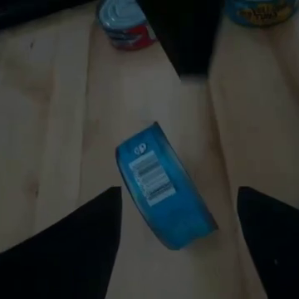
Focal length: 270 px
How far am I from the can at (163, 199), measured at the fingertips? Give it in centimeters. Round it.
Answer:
4 cm
